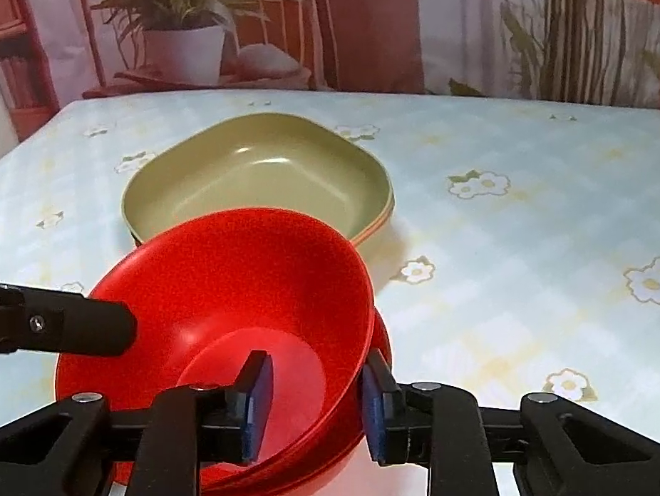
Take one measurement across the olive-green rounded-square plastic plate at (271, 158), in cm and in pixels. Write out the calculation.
Physical span: about 16.1 cm
Edge pixels: (133, 176), (389, 179)
Apparent span = sqrt((389 - 133)^2 + (179 - 176)^2) = 256 px
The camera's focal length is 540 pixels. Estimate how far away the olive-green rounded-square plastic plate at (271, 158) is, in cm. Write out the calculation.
Distance from the camera = focal length * physical span / apparent span = 540 * 16.1 / 256 = 34.0 cm
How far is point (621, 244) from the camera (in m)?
0.291
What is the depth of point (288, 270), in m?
0.187
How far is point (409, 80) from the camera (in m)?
0.613
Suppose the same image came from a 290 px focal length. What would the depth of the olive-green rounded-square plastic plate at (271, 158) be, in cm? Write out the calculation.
Distance from the camera = focal length * physical span / apparent span = 290 * 16.1 / 256 = 18.2 cm
